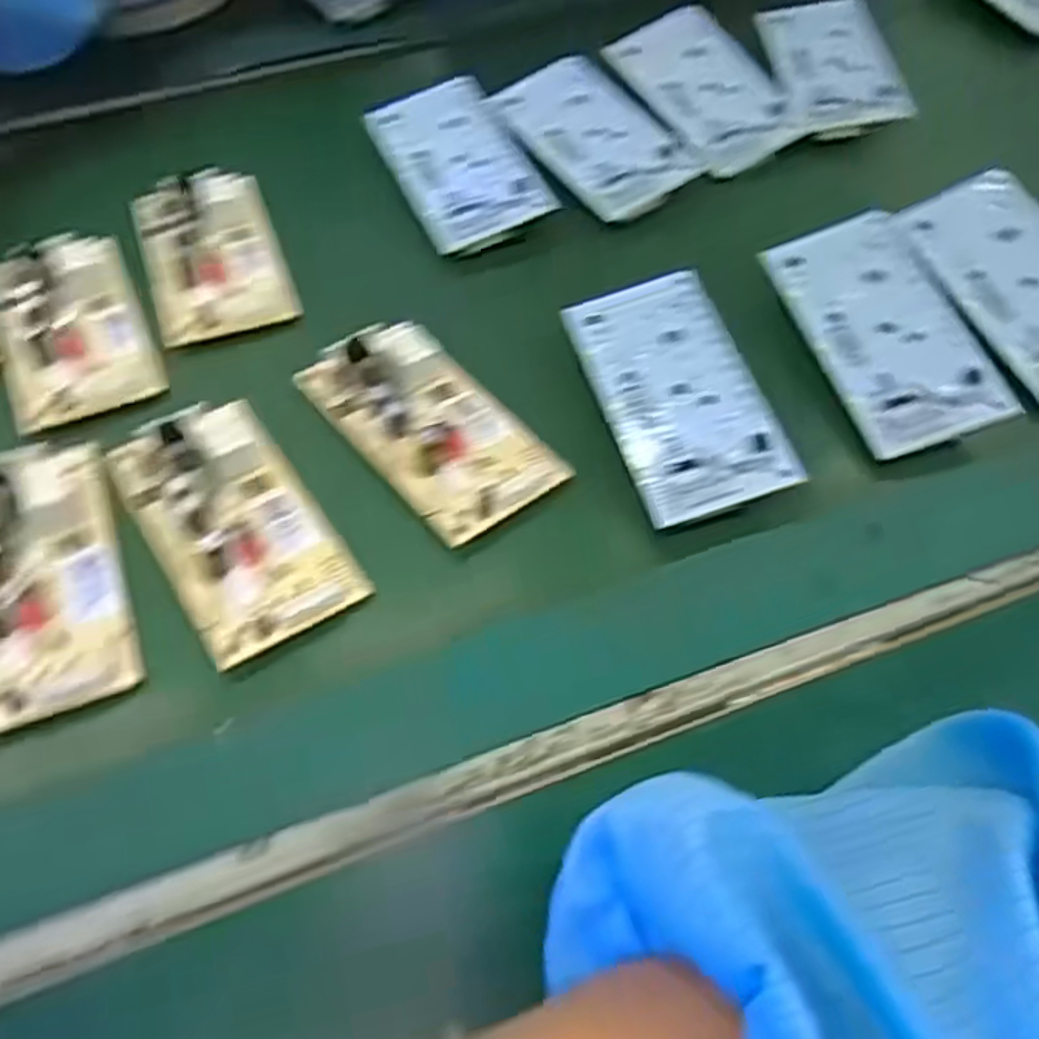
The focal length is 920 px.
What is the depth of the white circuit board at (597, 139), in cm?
46.6
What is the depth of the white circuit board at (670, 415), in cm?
36.1
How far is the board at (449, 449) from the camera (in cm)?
36.9
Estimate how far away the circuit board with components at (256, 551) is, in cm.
33.9
